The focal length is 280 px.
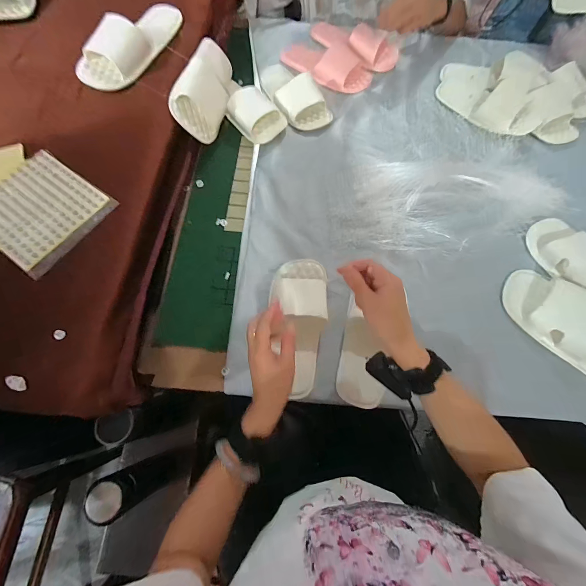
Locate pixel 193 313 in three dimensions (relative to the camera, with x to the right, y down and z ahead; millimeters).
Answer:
(-180, 38, 510)

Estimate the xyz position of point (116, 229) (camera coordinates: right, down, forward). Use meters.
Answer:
(-0.287, -0.102, 0.458)

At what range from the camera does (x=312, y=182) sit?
59.4 cm

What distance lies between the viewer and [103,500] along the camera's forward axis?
0.425 meters

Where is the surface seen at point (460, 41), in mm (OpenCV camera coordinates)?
(499, -750, 839)

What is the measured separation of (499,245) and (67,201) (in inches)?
30.00

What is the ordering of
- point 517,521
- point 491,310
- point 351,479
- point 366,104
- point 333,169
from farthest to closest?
point 366,104 > point 333,169 > point 491,310 > point 351,479 > point 517,521

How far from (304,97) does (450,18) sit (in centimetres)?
56.0

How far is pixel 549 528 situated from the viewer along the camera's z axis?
26.3cm

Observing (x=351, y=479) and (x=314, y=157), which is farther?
(x=314, y=157)

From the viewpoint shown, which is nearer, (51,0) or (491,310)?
(491,310)

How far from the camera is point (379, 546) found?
0.239m

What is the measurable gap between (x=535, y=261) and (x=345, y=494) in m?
0.542

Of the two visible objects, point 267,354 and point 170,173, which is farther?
point 170,173

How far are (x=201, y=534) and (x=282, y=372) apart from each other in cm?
20.8

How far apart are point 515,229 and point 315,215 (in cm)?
39.9

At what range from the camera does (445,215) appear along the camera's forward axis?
21.36 inches

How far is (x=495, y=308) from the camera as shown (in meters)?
0.505

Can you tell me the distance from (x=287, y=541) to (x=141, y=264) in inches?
16.13

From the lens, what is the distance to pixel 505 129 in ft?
2.087

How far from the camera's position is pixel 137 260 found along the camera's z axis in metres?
0.450

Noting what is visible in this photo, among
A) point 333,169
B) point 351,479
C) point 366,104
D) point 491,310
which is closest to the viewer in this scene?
point 351,479

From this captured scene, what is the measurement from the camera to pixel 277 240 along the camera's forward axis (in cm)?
54.9
